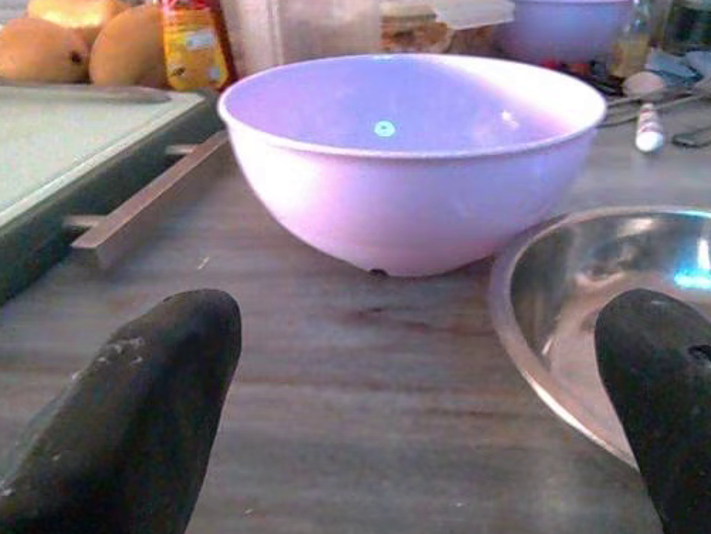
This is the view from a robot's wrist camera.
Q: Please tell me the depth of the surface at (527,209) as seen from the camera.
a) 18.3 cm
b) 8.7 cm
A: a)
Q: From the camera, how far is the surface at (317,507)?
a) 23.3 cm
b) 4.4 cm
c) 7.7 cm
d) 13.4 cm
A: d)
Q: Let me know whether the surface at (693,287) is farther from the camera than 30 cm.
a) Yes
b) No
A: b)
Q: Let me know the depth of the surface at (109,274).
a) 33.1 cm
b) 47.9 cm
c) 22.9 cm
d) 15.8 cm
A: c)
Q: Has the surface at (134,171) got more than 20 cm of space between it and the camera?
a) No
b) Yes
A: b)
